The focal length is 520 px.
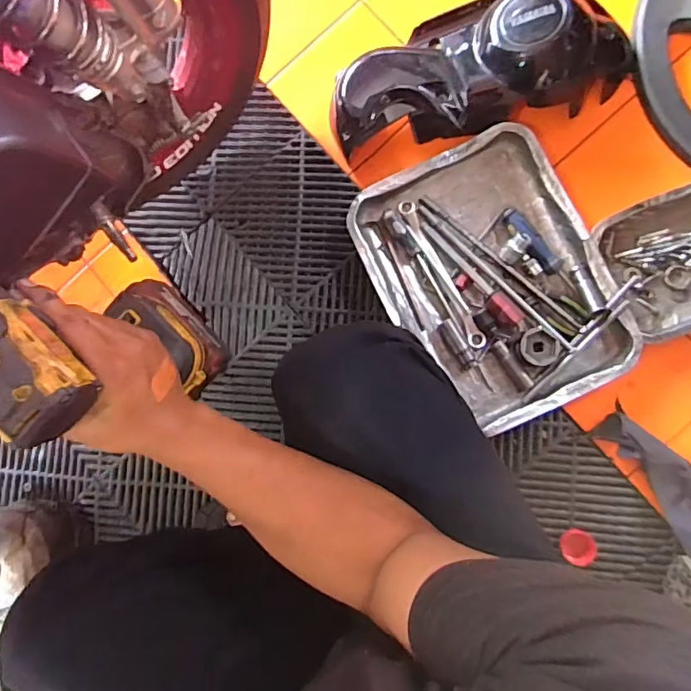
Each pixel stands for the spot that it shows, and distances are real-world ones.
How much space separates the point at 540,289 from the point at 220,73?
52.3cm

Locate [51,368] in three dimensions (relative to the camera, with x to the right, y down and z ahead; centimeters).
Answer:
(-17.0, 1.3, 29.8)

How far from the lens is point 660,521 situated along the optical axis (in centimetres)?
71.9

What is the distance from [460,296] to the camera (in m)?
0.753

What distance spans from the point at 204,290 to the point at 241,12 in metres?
0.381

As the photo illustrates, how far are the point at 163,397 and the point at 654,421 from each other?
69.5 cm

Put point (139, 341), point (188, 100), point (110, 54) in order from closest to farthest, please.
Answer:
point (139, 341) < point (110, 54) < point (188, 100)

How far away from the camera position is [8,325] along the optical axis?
0.297 metres

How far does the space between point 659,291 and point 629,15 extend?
0.414 meters

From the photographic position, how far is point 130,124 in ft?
1.737

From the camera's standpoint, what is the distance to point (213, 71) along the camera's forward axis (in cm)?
65.6

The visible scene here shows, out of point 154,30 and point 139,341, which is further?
point 154,30

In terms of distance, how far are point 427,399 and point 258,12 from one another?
485mm

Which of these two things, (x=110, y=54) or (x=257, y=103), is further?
(x=257, y=103)

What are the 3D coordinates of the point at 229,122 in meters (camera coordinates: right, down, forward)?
(-0.161, -0.309, 0.716)

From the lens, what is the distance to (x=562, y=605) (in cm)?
24.6

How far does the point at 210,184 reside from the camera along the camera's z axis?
2.698ft

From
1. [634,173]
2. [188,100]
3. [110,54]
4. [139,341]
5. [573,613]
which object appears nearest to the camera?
[573,613]

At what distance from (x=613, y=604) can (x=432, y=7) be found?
2.792 feet

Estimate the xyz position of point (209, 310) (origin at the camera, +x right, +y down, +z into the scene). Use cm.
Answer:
(-21.1, -5.5, 80.3)

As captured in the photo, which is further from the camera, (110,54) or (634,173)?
(634,173)

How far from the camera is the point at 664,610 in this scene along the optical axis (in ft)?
0.769

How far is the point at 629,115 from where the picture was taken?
77.2 cm
